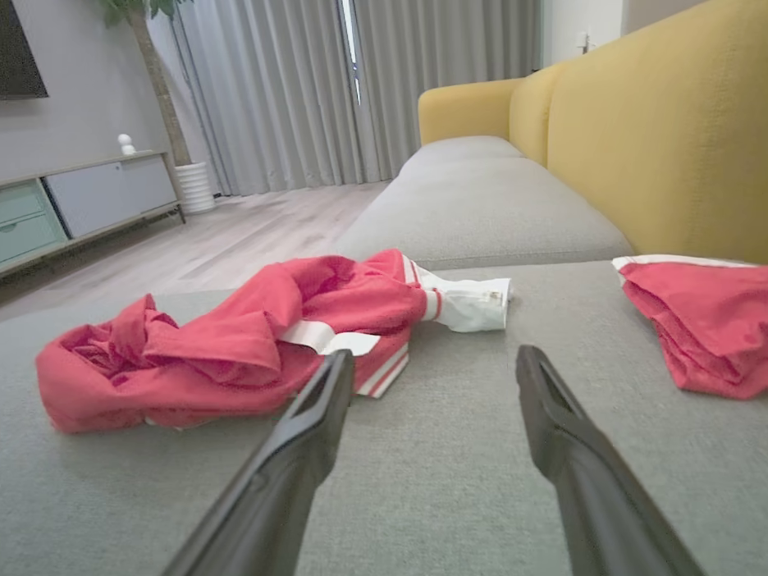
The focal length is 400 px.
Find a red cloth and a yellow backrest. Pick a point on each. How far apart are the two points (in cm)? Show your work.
Red cloth: at (135, 384), depth ≈ 24.0 cm
Yellow backrest: at (737, 117), depth ≈ 49.2 cm
Gap across the image ≈ 63.8 cm
Depth gap = 49.2 - 24.0 = 25.2 cm
Distance = √(gap across the image² + depth gap²) = √(63.8² + 25.2²) = 68.6 cm
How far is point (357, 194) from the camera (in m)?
3.133
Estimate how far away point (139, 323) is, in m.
0.284
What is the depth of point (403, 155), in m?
3.544
